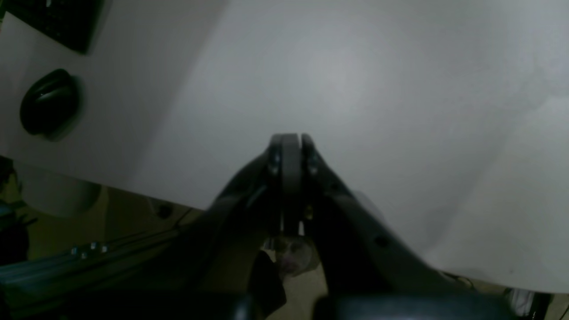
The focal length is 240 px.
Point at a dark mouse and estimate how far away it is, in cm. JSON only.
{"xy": [50, 102], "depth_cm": 30.4}
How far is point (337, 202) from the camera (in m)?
0.077
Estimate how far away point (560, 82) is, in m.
0.137
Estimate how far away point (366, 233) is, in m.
0.064
